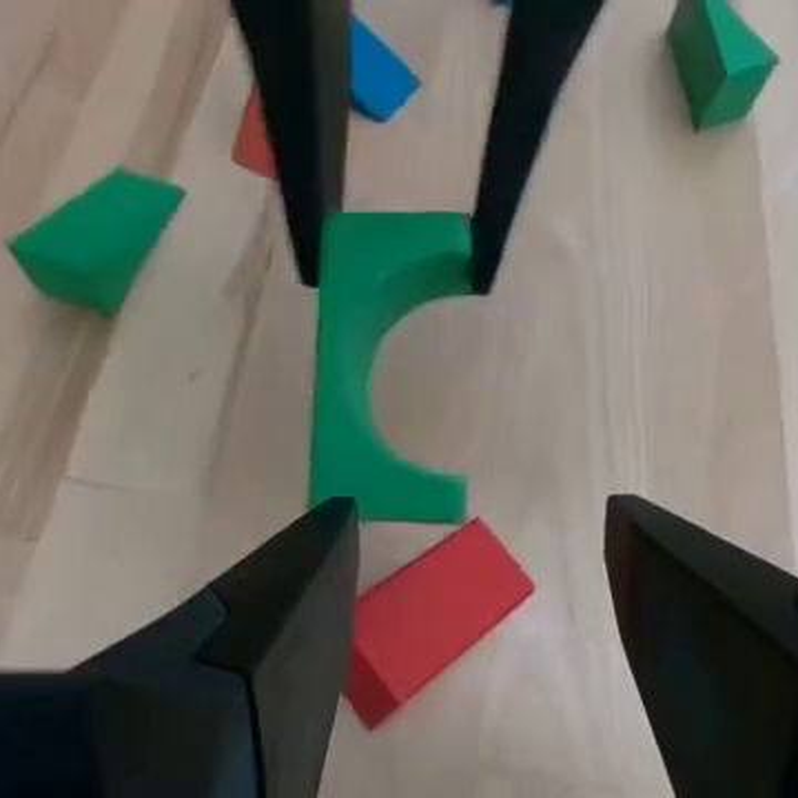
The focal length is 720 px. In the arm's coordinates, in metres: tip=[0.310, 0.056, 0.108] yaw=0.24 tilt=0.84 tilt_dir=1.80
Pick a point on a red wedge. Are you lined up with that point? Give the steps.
Red wedge: pixel (435, 615)
Spot straight below the gripper: (450, 636)
Gap right in the image ≈ -0.004 m
Gap up in the image ≈ 0.006 m
Image right, in the arm's axes = (cos(yaw), sin(yaw)) = (cos(0.24), sin(0.24)) = (0.971, 0.238)
Image up, in the arm's axes = (-sin(yaw), cos(yaw)) = (-0.238, 0.971)
Move = gap right × image right + gap up × image up = -0.004 × (0.971, 0.238) + 0.006 × (-0.238, 0.971) = (-0.005, 0.005) m
Target = tip + move = (0.310, 0.056) + (-0.005, 0.005) = (0.305, 0.061) m
Distance to move = √((-0.005)² + 0.005²) = 0.007 m
Lined up (within 0.02 m)? 0.007 < 0.02, so yes
